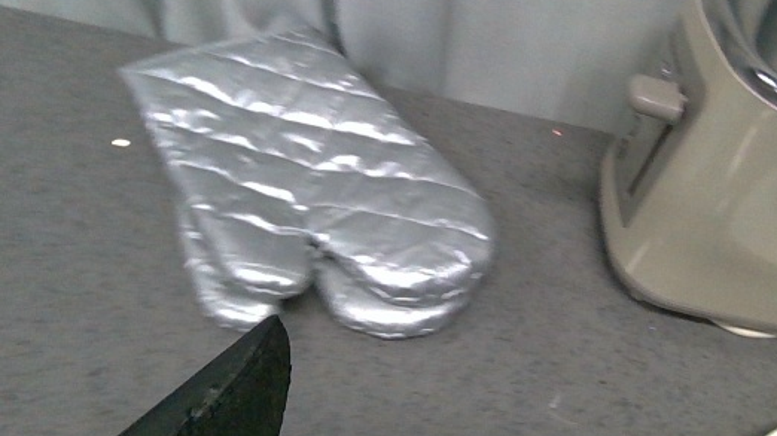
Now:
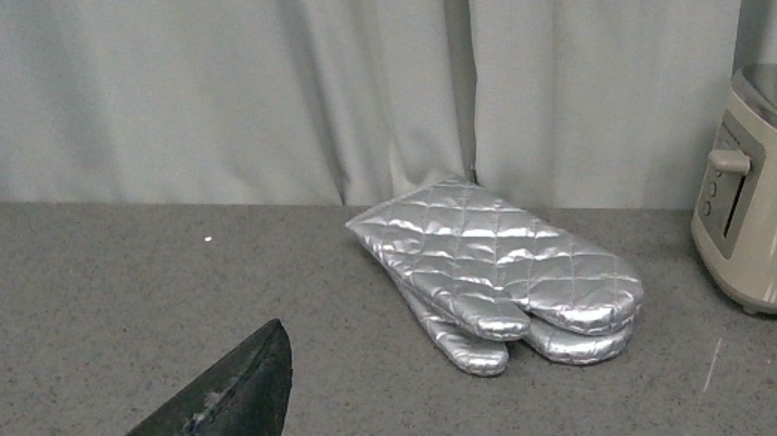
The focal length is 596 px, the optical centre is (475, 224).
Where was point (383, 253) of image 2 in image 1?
[152, 125]
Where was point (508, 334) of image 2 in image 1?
[266, 289]
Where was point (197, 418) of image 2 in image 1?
on the gripper
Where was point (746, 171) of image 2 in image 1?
[674, 119]
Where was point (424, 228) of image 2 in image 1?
[234, 97]
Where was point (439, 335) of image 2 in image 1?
[191, 263]
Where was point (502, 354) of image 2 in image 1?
[265, 309]
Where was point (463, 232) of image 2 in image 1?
[285, 114]
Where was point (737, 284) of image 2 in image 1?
[626, 262]
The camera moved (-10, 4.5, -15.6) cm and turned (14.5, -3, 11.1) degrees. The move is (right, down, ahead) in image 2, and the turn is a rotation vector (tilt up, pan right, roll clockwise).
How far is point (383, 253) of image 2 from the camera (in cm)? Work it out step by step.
In image 1: (152, 125)
Lens distortion: small
Corrected for the turn = (152, 125) rotated by (-14.5, 3, -11.1) degrees = (192, 336)
Disparity in x = 192 - 383 = -191 px
Pixels from centre = 192 - 475 = -283 px
Depth = (focal length * move right - pixels from centre * move ahead) / disparity = (596 * (-10) - (-283) * (-15.6)) / (-191) = (-5960 - 4414.8) / (-191) = -10374.8 / (-191) = 54.3 cm
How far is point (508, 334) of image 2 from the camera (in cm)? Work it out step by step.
In image 1: (266, 289)
Lens distortion: small
Corrected for the turn = (266, 289) rotated by (-14.5, 3, -11.1) degrees = (319, 486)
Disparity in x = 319 - 508 = -189 px
Pixels from centre = 319 - 475 = -156 px
Depth = (focal length * move right - pixels from centre * move ahead) / disparity = (596 * (-10) - (-156) * (-15.6)) / (-189) = (-5960 - 2433.6) / (-189) = -8393.6 / (-189) = 44.4 cm
